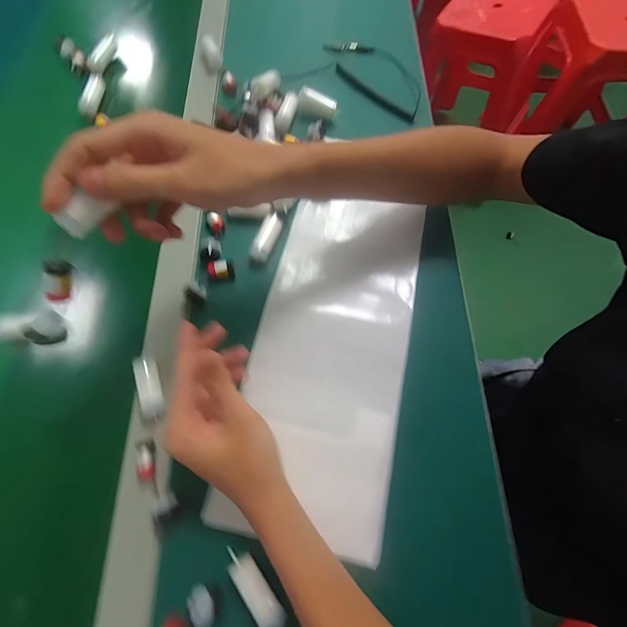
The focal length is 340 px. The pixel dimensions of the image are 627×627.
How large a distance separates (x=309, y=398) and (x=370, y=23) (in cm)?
71.3

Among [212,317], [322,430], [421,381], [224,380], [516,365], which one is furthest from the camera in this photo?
[516,365]

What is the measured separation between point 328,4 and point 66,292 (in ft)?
2.294

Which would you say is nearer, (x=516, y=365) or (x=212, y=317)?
(x=212, y=317)

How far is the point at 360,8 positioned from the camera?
62.1cm

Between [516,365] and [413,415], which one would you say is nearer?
[413,415]

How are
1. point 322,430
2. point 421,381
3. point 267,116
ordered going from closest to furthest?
1. point 322,430
2. point 421,381
3. point 267,116

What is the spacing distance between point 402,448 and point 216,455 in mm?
218

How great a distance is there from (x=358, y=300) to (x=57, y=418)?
0.443 metres

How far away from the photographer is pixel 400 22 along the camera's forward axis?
2.103 ft

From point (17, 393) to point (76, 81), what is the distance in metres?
0.436

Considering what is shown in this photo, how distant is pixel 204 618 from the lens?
24.6cm

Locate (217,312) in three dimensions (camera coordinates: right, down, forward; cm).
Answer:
(-10.0, -0.1, 35.6)

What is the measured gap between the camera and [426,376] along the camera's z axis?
390 mm

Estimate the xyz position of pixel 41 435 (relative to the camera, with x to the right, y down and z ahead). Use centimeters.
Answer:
(-35.7, 16.0, 44.5)

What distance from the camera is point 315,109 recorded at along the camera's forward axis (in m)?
0.445

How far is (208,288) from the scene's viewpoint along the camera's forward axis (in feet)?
1.177

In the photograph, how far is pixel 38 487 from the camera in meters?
0.409

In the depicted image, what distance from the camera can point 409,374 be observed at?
392 millimetres

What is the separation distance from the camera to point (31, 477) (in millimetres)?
412

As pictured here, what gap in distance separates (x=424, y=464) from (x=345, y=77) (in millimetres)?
524

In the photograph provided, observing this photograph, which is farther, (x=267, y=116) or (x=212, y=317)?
(x=267, y=116)

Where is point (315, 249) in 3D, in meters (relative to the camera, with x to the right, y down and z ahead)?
(0.002, -0.070, 0.375)
